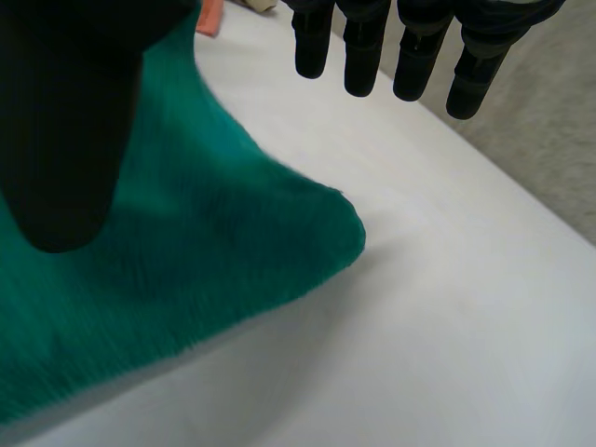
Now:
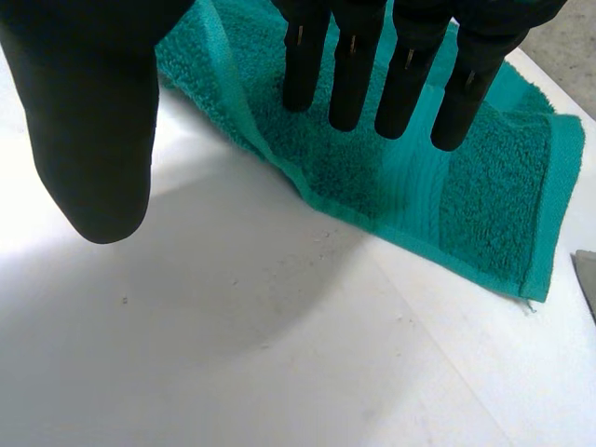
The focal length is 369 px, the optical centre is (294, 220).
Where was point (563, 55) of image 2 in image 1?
[576, 200]
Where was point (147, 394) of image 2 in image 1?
out of view
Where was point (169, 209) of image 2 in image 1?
out of view
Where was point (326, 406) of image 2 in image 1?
out of view
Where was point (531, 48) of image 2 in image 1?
[539, 191]
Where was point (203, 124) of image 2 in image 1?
out of view
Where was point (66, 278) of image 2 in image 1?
out of view
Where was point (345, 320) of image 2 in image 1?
out of view
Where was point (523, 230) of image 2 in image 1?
out of view
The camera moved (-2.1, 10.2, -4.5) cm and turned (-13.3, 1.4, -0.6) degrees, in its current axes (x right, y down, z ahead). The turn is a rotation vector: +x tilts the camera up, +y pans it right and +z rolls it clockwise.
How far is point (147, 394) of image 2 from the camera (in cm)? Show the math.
In image 1: out of view, so can't triangulate
Depth by eye: about 10.3 cm
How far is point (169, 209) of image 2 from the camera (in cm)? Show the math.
In image 1: out of view, so can't triangulate
Depth by eye: about 13.3 cm
